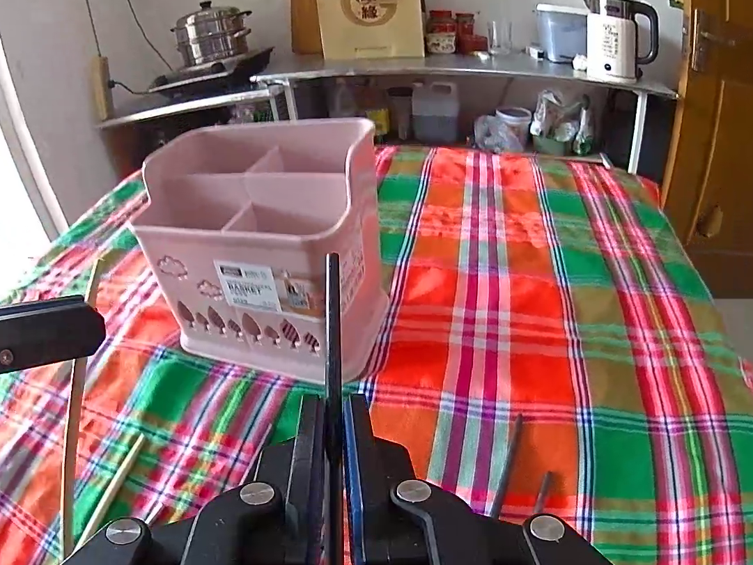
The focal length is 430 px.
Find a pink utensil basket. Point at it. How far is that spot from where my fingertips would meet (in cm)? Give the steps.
Where the fingertips would meet: at (331, 419), depth ≈ 12.9 cm
Pink utensil basket: at (255, 262), depth ≈ 22.9 cm
Forward = object depth - fingertip depth = 22.9 - 12.9 = 10.0 cm
Right of the fingertips ≈ -4.0 cm
Down from the fingertips ≈ -5.7 cm
Total distance = √(forward² + right² + down²) = √(10.0² + (-4.0)² + (-5.7)²) = 12.2 cm
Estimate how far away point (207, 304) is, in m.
0.273
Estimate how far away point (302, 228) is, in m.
0.257
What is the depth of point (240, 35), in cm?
121.1
